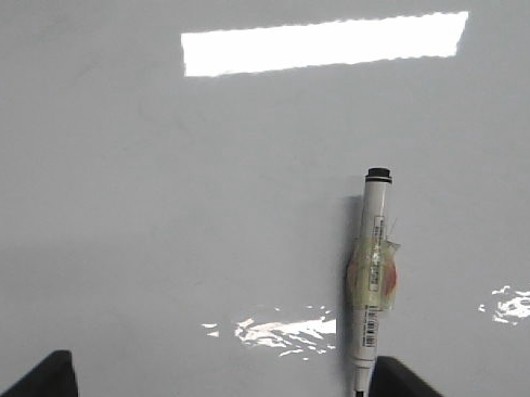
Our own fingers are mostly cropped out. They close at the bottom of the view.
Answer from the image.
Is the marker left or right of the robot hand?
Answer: right
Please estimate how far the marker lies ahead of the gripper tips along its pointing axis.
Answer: 187 mm
